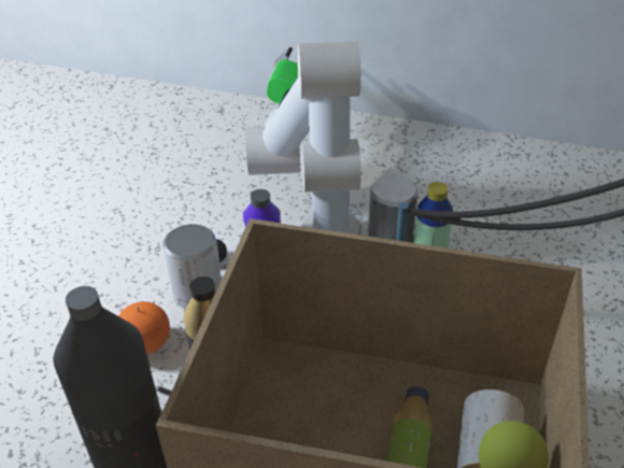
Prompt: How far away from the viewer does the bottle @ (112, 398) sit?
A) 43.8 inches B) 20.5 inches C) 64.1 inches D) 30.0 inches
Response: D

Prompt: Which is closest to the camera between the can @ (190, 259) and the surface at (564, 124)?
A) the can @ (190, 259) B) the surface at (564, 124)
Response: A

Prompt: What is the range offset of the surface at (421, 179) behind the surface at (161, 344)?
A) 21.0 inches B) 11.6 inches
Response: B

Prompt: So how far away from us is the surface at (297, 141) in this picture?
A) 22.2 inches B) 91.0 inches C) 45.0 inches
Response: C

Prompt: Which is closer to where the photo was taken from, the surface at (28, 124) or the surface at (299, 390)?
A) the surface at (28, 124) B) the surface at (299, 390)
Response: B

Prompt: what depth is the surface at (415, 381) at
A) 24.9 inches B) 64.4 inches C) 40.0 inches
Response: C

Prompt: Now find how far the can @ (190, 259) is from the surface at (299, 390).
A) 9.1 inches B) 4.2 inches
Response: A

